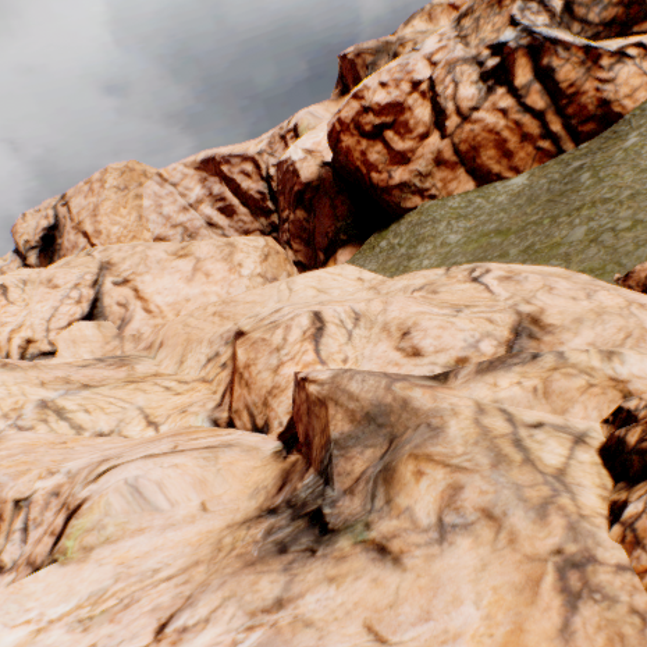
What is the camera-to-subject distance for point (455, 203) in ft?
108

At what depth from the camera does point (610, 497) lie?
16.9 feet

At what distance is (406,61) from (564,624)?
131 ft

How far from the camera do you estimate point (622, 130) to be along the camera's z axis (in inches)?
1077

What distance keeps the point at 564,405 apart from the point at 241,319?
14.4 meters

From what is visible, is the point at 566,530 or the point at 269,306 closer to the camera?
the point at 566,530

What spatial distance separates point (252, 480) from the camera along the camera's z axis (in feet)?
32.5

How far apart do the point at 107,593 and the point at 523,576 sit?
6.21m

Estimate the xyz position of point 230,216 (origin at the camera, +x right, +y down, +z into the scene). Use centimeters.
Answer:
(-1201, -1404, 6167)

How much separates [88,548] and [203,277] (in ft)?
76.7

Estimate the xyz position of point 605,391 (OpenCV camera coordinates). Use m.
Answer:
(5.28, 1.27, 7.76)

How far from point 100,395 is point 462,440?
1319cm

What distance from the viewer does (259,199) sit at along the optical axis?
192ft

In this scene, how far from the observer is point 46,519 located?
33.1 ft

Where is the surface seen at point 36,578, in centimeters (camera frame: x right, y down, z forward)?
(-455, 411, 739)

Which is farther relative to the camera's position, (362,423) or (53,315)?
(53,315)

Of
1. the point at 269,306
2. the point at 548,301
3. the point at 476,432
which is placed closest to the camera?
the point at 476,432

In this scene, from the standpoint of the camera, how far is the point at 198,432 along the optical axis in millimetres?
12975

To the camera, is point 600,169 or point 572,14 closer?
point 600,169

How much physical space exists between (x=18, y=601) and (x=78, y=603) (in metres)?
0.89

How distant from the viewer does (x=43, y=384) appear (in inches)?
622

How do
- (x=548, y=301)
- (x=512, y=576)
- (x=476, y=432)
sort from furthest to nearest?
(x=548, y=301), (x=476, y=432), (x=512, y=576)

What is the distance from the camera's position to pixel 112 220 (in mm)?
66103
